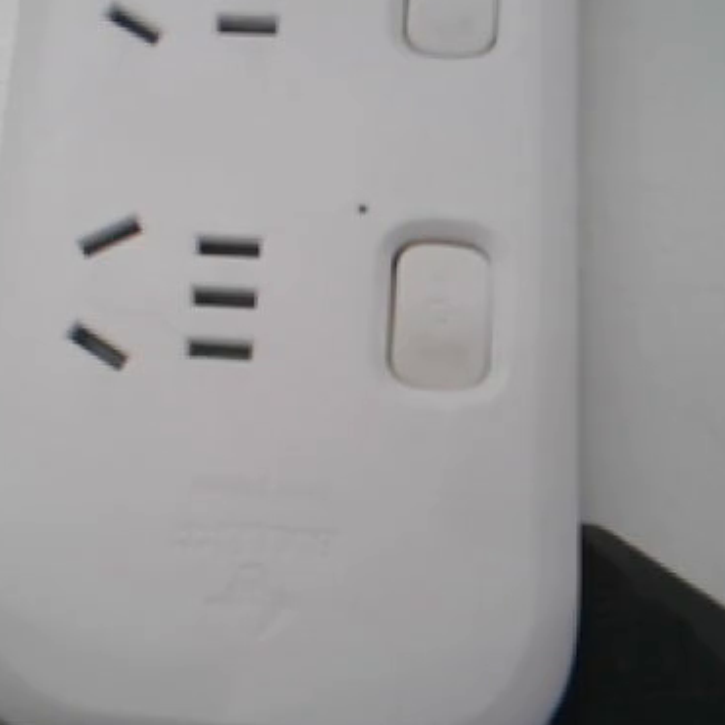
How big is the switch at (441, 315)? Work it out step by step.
True size ≈ 1.7 cm
Endpoints: (438, 390), (445, 245)
Apparent size = √((445 − 438)² + (390 − 245)²) = 145 px
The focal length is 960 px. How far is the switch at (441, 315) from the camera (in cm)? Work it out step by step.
Depth = focal length × true size / apparent size = 960 × 1.7 / 145 = 11.3 cm
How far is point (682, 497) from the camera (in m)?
0.135
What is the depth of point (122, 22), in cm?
11.9
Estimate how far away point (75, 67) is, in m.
0.116
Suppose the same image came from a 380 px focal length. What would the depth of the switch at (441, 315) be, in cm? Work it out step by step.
Depth = focal length × true size / apparent size = 380 × 1.7 / 145 = 4.5 cm
